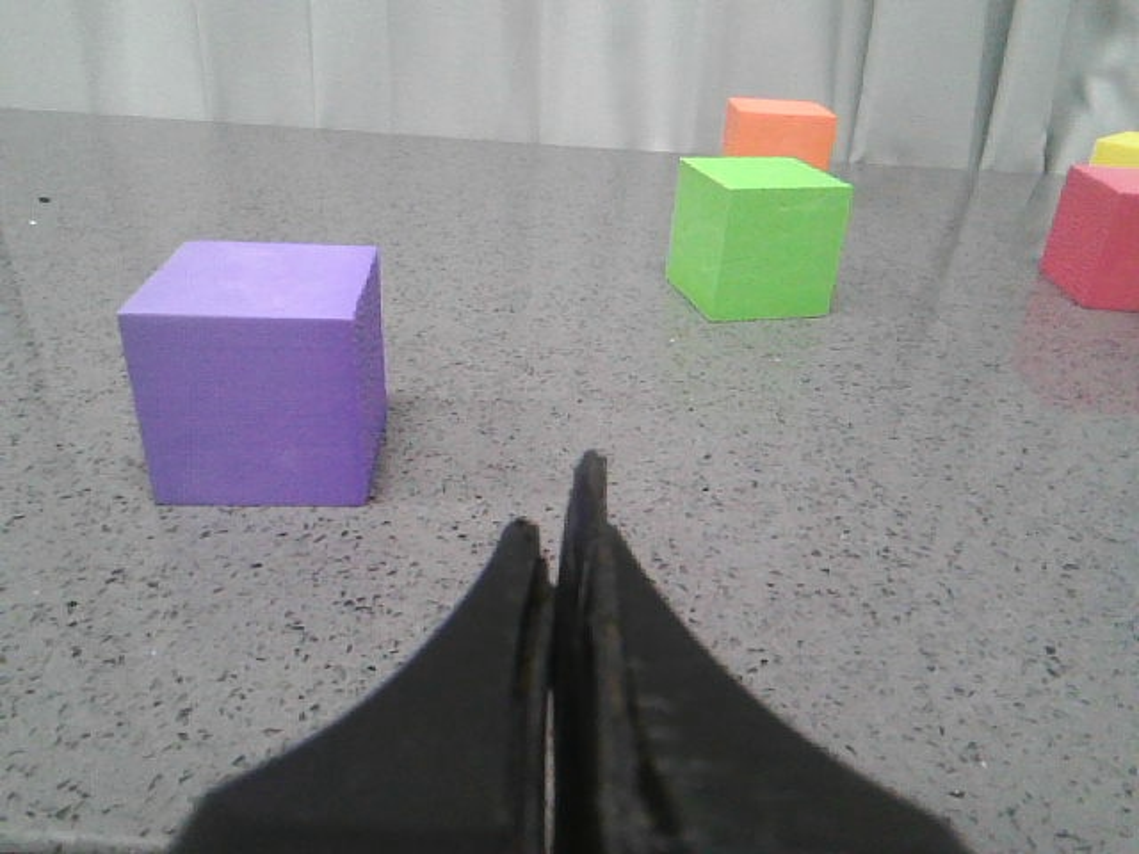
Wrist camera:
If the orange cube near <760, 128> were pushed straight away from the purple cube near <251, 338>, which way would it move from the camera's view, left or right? right
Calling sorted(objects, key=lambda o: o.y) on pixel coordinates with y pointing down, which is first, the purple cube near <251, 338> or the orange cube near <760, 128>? the orange cube
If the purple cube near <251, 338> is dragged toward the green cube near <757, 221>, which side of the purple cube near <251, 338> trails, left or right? left
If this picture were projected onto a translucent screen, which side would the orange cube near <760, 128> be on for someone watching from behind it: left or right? left
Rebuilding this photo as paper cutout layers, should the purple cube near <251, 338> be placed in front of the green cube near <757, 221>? yes
